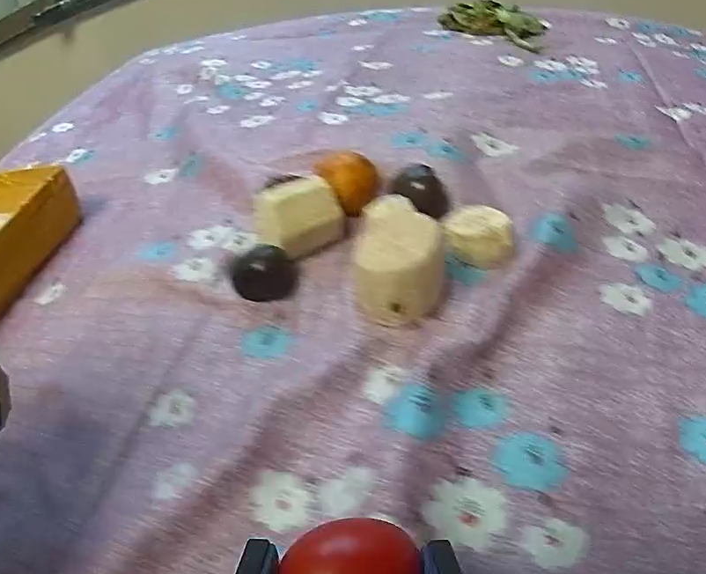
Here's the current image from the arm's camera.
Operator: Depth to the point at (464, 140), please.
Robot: Roughly 308mm.
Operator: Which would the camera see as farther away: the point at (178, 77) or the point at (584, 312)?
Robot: The more distant is the point at (178, 77).
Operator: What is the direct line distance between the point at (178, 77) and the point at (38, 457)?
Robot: Close to 451mm.
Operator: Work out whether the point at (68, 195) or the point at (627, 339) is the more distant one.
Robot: It would be the point at (68, 195).
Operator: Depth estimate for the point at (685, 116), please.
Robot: I'd estimate 329mm.
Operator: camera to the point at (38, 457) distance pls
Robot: Roughly 185mm from the viewpoint.
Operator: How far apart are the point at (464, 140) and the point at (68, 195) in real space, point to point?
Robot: The distance is about 249mm.
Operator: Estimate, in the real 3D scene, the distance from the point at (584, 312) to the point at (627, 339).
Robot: It comes to 21mm.
